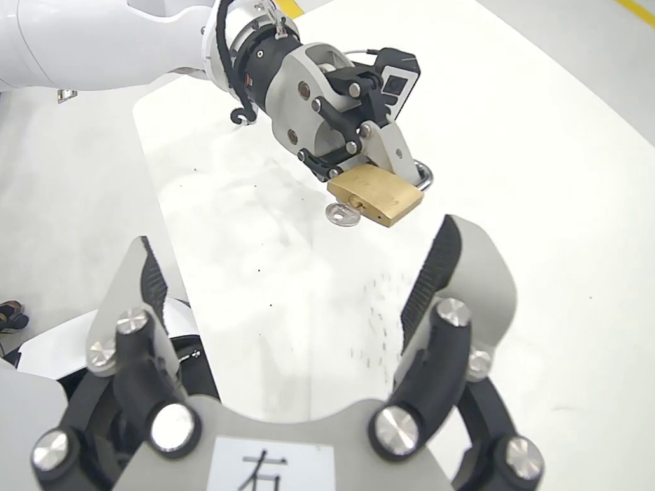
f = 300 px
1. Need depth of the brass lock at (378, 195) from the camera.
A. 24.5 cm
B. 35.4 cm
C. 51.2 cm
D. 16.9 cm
D. 16.9 cm
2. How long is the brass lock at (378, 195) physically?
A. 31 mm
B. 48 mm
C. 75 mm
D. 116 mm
B. 48 mm
